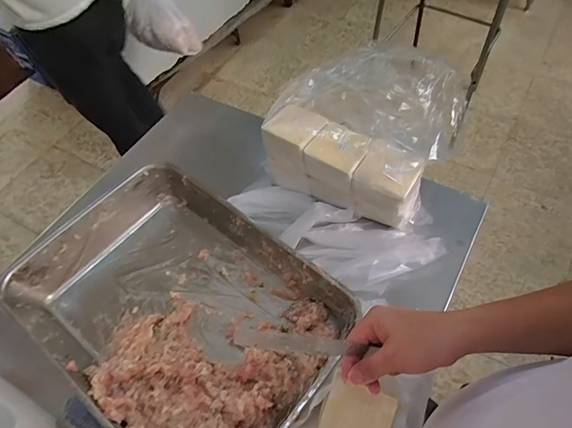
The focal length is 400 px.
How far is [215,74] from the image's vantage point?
2424 mm

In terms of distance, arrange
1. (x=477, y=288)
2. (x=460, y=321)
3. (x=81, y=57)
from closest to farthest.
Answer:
(x=460, y=321)
(x=81, y=57)
(x=477, y=288)

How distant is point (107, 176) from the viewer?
106.9 cm

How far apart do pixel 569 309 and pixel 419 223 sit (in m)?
0.360

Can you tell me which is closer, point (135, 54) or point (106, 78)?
point (106, 78)

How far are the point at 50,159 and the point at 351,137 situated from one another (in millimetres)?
2078

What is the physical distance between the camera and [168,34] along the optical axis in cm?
149.8

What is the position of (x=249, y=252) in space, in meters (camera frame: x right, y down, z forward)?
(-0.062, 0.069, 0.717)

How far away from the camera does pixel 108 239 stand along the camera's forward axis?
75.9 centimetres

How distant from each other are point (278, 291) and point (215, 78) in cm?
199.7

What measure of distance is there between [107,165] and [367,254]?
1.882m

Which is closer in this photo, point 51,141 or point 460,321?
point 460,321

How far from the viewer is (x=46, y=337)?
0.613m

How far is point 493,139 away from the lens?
221.0cm

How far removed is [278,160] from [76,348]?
1.470ft

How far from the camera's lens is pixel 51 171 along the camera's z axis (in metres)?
2.203

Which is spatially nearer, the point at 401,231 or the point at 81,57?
the point at 401,231

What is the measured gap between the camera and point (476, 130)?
2262mm

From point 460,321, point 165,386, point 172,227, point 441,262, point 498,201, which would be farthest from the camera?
point 498,201

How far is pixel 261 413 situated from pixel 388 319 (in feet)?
0.788

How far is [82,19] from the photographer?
1199 millimetres

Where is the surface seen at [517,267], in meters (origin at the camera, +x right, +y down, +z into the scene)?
(1.043, 0.239, 1.707)

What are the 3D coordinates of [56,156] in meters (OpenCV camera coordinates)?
(-1.203, -0.300, 2.247)
